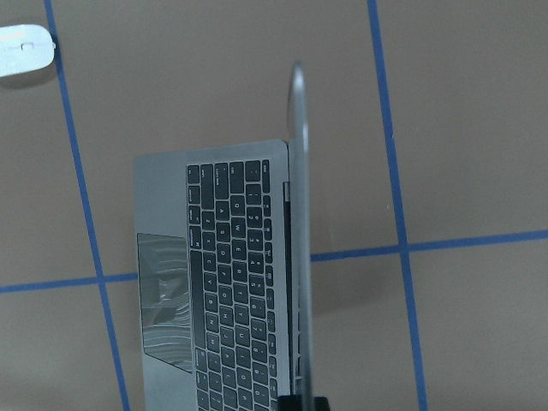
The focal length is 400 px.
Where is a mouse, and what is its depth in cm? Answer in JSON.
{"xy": [27, 46], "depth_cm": 49.9}
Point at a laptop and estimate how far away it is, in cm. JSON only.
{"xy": [223, 214], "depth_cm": 35.7}
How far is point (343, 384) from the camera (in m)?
0.50
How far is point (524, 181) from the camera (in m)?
0.44
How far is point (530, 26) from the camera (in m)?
0.42
